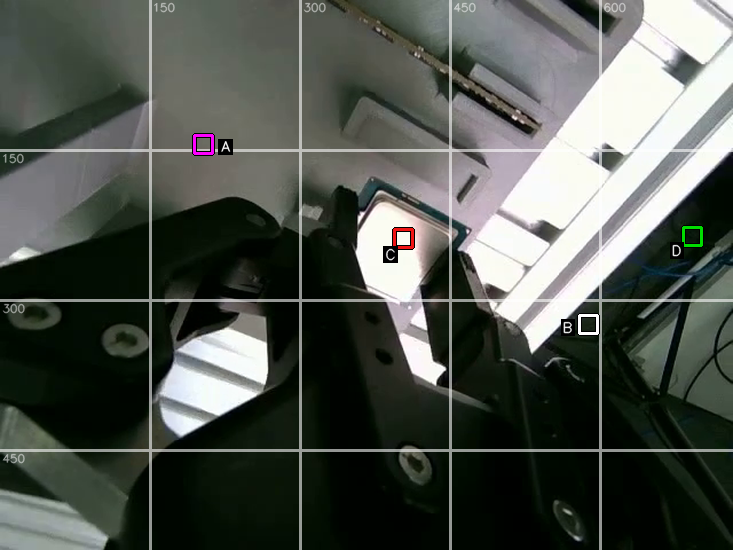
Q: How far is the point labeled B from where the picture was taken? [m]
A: 1.307
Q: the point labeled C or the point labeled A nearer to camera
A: point labeled C
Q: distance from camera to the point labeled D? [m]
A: 1.143
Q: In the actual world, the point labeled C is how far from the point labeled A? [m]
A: 0.092
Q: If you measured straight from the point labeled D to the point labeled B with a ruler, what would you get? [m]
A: 0.348
